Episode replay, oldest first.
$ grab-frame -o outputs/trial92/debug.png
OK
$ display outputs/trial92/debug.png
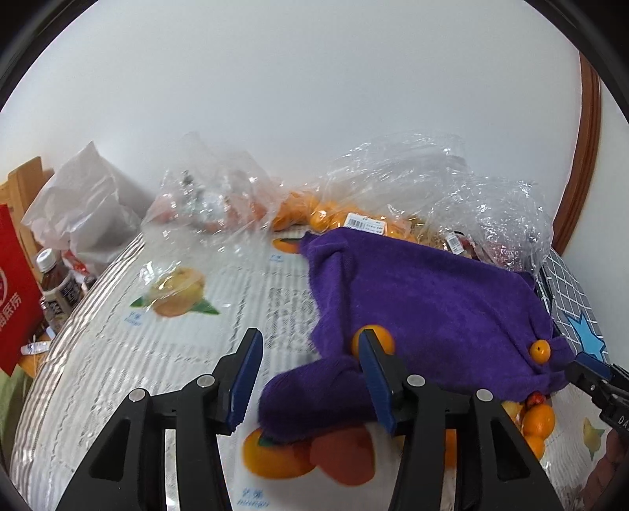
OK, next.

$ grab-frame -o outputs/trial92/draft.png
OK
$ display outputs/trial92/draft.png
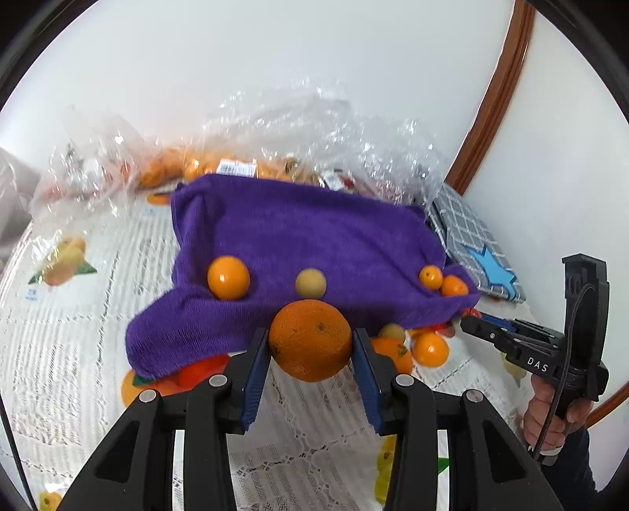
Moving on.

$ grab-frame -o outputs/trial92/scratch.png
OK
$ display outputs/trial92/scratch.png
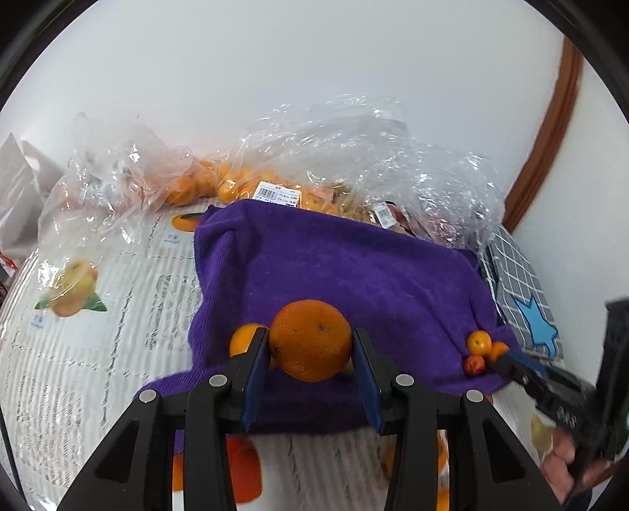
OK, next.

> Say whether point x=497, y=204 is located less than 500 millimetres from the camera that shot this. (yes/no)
Yes
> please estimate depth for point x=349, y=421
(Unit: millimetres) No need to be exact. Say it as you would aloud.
One hundred twenty-nine millimetres
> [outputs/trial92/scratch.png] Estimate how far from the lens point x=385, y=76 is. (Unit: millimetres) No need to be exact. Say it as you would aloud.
Two hundred eighty-seven millimetres
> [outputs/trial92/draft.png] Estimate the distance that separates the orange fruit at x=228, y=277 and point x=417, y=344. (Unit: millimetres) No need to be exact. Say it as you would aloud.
One hundred seventy millimetres
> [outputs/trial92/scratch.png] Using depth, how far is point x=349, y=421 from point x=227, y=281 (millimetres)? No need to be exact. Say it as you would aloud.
One hundred thirty-two millimetres
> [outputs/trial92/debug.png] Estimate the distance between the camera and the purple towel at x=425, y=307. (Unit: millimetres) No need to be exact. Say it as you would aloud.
Two hundred forty-seven millimetres
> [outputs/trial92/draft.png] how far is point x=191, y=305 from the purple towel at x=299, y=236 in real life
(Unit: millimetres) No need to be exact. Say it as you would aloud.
One hundred seventy-one millimetres
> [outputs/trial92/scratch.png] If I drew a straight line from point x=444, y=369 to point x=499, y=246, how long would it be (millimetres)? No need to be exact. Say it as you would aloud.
Three hundred thirty-one millimetres
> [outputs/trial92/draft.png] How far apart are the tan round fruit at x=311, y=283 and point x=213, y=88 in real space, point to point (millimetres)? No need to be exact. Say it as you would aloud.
Three hundred sixty-four millimetres
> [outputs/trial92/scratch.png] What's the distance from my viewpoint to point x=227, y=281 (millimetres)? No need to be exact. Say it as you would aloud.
One hundred seventy-six millimetres
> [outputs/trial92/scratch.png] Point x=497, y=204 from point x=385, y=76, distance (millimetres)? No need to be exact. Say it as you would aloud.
Two hundred eighty-six millimetres
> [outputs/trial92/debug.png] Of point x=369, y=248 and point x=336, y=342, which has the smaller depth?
Point x=336, y=342
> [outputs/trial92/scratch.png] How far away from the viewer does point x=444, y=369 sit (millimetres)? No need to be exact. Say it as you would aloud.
One hundred ninety-eight millimetres
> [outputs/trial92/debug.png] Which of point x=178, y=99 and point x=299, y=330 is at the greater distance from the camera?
Point x=178, y=99
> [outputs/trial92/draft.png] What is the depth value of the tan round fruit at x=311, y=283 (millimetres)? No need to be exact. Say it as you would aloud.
One hundred ninety-nine millimetres
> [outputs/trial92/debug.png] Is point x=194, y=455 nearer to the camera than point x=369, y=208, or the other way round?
Point x=194, y=455
